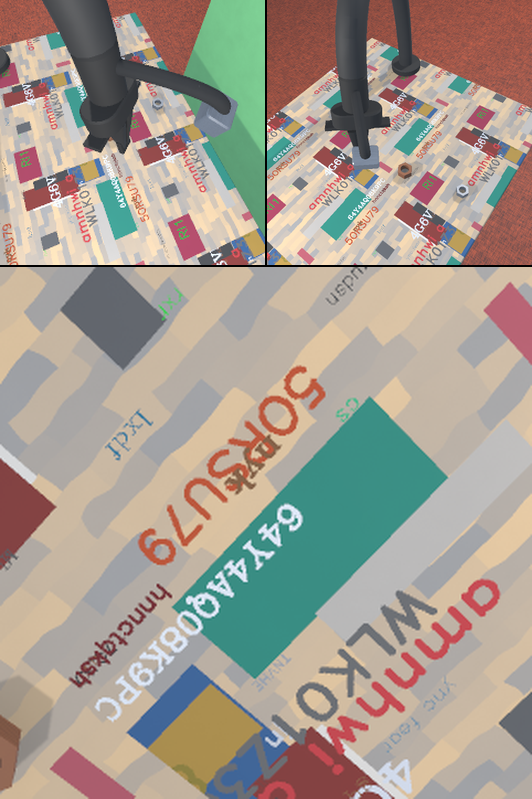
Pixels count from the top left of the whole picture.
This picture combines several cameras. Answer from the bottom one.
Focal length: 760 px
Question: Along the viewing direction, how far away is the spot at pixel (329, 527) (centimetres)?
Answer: approximately 32.4 cm

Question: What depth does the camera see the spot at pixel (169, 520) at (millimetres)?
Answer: approximately 310 mm

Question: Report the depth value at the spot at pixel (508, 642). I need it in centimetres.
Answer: approximately 35.1 cm

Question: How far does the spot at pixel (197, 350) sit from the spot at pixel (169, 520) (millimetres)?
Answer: approximately 68 mm

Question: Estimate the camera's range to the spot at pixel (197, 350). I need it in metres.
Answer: approximately 0.299 m

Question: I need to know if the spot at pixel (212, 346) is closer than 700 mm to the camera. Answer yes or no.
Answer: yes

